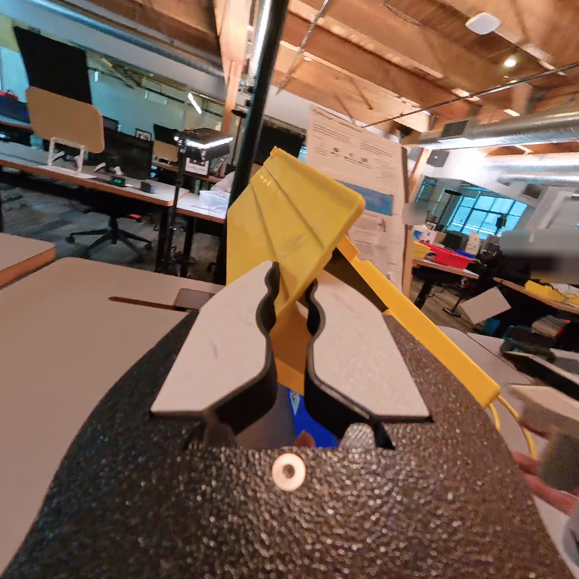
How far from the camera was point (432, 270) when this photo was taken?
2.305 metres

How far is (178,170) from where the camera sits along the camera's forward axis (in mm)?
1501

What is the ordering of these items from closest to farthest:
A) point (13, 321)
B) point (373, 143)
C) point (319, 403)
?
point (319, 403), point (13, 321), point (373, 143)

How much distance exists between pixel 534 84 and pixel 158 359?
6.286 m

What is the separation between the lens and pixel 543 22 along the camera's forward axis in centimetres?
275.0

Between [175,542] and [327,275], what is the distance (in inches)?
3.59

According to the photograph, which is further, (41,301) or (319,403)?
(41,301)

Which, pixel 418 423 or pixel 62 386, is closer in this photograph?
pixel 418 423

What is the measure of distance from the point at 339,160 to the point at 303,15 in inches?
210.73

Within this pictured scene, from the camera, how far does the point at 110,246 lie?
2554 millimetres

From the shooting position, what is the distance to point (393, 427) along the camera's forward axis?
0.060 meters

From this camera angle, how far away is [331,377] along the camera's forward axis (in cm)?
7.1

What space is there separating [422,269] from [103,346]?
2.354 metres

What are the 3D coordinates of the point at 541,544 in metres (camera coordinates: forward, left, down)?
(0.044, -0.041, 0.042)

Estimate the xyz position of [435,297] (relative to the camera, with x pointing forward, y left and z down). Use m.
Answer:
(4.425, -2.419, 0.122)

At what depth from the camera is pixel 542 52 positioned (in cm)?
290.7

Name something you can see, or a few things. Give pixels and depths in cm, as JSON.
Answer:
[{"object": "empty yellow bin", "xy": [289, 231], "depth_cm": 14.7}, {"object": "grey table", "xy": [56, 349], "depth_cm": 38.6}, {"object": "black pole", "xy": [257, 81], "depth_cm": 75.5}]

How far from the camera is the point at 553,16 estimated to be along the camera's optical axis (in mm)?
2740
